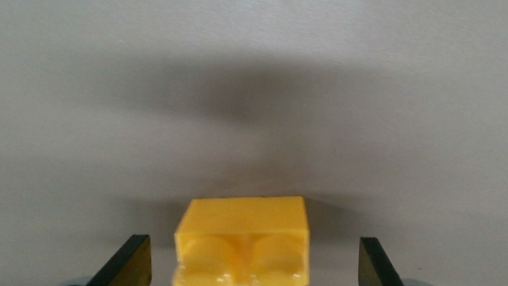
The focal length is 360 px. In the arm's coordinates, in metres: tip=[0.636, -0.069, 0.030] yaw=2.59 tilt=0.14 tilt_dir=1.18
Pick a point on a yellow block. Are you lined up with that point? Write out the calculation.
Yellow block: pixel (244, 250)
Spot straight below the gripper: (257, 227)
Offset right in the image ≈ -0.008 m
Offset up in the image ≈ -0.011 m
Image right, in the arm's axes = (cos(yaw), sin(yaw)) = (cos(2.59), sin(2.59)) = (-0.852, 0.524)
Image up, in the arm's axes = (-sin(yaw), cos(yaw)) = (-0.524, -0.852)
Move = offset right * image right + offset up * image up = -0.008 * (-0.852, 0.524) + (-0.011) * (-0.524, -0.852) = (0.013, 0.005) m
Goal = tip + move = (0.636, -0.069) + (0.013, 0.005) = (0.649, -0.064) m
Distance to move = sqrt(0.013^2 + 0.005^2) = 0.014 m
Lined up (within 0.02 m)? 0.014 < 0.02, so yes
